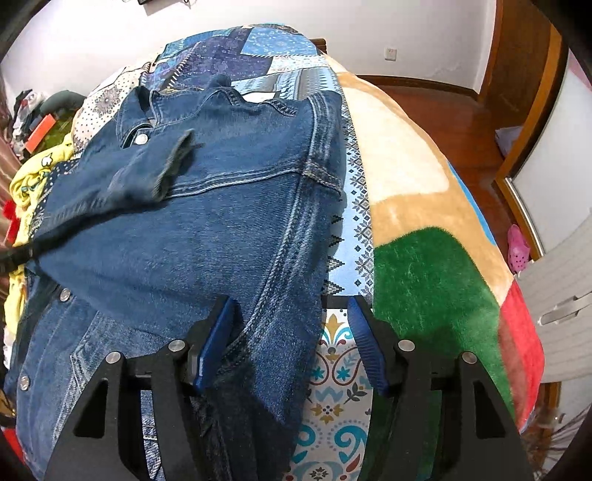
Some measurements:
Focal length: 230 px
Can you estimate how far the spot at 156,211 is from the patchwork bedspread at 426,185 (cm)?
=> The segment joining the patchwork bedspread at 426,185 and the spot at 156,211 has a length of 20.4 centimetres.
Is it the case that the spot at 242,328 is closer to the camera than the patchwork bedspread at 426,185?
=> yes
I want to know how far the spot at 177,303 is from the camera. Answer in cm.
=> From where the picture was taken, the spot at 177,303 is about 11.2 centimetres away.
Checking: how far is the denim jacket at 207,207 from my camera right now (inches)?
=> Measured from the camera, the denim jacket at 207,207 is 5.5 inches away.
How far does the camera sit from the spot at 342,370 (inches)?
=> The z-distance from the camera to the spot at 342,370 is 3.9 inches.
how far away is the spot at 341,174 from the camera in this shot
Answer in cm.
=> In this image, the depth of the spot at 341,174 is roughly 14.7 centimetres.
